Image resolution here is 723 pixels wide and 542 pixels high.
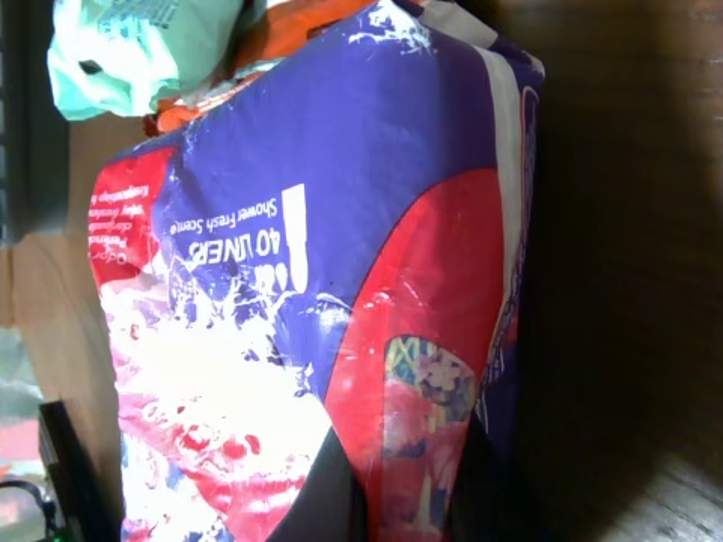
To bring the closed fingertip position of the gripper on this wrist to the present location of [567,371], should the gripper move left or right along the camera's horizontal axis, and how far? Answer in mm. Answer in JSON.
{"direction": "right", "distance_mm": 37}

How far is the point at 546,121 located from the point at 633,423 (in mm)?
63

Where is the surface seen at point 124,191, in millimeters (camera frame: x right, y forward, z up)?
(-59, 125, 20)

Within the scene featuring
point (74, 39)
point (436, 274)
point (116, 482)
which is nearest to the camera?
point (436, 274)

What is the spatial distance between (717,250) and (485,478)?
0.06 metres

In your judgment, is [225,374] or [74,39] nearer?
[225,374]

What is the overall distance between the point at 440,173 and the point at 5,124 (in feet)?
1.53

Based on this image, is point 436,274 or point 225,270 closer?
point 436,274

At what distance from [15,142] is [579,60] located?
1.523 feet

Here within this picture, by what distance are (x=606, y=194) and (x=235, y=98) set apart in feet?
0.24

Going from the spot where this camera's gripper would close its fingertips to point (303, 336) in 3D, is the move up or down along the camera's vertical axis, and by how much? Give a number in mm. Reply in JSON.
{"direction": "up", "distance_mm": 24}

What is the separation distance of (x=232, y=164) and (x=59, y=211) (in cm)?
45.2

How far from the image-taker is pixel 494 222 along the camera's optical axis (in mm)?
64

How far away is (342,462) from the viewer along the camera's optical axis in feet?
0.22

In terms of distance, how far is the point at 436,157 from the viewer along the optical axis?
0.06m

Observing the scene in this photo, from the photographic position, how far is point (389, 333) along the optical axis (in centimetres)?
6.4

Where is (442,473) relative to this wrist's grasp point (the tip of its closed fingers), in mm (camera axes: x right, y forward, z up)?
(5, -28, 6)

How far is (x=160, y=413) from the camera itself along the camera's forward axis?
0.13m

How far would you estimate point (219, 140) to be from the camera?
0.10 metres

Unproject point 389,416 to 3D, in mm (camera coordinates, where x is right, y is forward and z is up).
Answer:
(4, 65, -19)

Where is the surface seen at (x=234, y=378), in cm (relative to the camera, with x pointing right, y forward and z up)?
(-2.6, 10.3, -2.2)

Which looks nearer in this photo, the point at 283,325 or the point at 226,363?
the point at 283,325

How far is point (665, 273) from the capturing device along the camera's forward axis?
0.08 meters

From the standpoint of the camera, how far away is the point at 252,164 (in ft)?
0.28

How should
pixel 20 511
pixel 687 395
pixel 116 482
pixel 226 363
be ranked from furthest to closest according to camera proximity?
pixel 20 511
pixel 116 482
pixel 226 363
pixel 687 395

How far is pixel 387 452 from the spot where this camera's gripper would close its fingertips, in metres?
0.03

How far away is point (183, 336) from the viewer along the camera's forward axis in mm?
114
